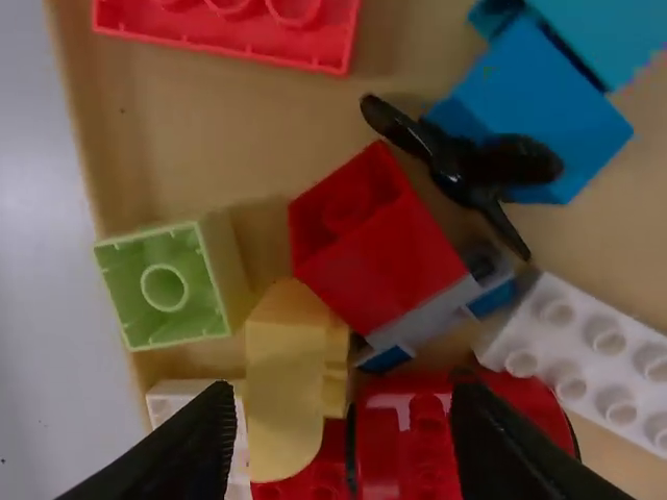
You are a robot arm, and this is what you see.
How far apart are the pale yellow block seen at (287, 384) and the point at (459, 252) in real space, point to point? (in centimetres) Answer: Approx. 5.9 centimeters
How far apart are the point at (370, 392) and the point at (123, 323) in real space, point to point? (in centimetres) Answer: Approx. 7.2 centimeters
How far apart are the point at (239, 102) and the point at (217, 167) in real space, point to point? (in centimetres) Answer: Approx. 2.0 centimeters
How far apart are the point at (108, 358) and the point at (134, 401) in real space, point to point? (in centimetres) Answer: Approx. 1.9 centimeters
The pale yellow block seen at (287, 384) is how far from the camera? (in centimetres) Answer: Approx. 10.5 centimeters
What is the distance between the camera and the point at (370, 392)? (in centimetres) Answer: Approx. 11.7 centimeters
How far into the scene is the point at (134, 401), counting from the camera? (in centimetres) Answer: Approx. 14.9 centimeters
Who's closer to the camera, the point at (108, 358) or the point at (217, 167)? Answer: The point at (217, 167)
